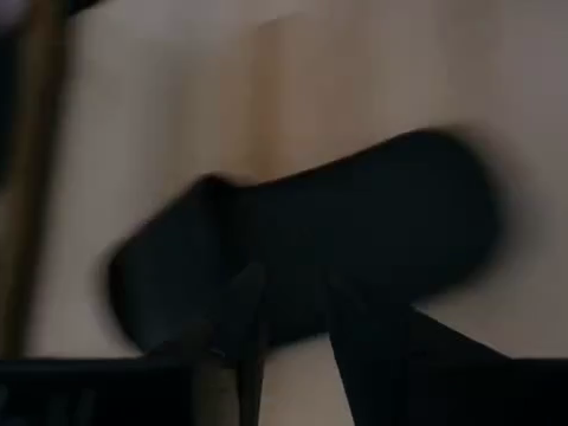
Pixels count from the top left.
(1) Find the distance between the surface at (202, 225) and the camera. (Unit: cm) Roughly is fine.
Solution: Estimated at 22 centimeters.
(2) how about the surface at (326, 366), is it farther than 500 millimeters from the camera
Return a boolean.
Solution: False
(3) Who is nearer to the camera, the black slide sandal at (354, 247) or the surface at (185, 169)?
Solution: The black slide sandal at (354, 247), by the look of it.
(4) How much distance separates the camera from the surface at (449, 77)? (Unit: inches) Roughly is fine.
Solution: The surface at (449, 77) sits about 9 inches away.
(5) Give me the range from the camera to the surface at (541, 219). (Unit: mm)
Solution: 198 millimeters, roughly.
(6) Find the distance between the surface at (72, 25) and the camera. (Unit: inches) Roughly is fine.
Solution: I'd say 17 inches.
